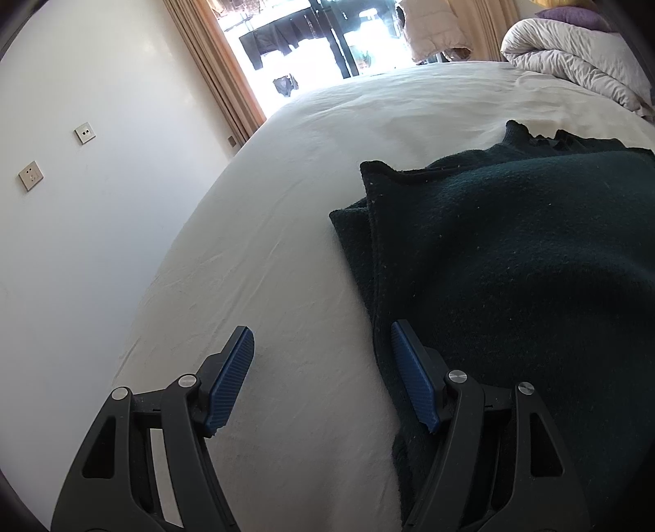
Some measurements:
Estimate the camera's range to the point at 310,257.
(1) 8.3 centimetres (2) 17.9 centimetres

2

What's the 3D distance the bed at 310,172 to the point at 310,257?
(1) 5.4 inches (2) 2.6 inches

1

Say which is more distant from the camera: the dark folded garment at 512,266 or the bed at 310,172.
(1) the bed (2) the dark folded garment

1

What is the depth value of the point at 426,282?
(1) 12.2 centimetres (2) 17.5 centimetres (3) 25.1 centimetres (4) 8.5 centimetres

1

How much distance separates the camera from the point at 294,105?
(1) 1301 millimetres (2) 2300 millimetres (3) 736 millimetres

3

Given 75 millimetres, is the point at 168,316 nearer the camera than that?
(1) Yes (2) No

2

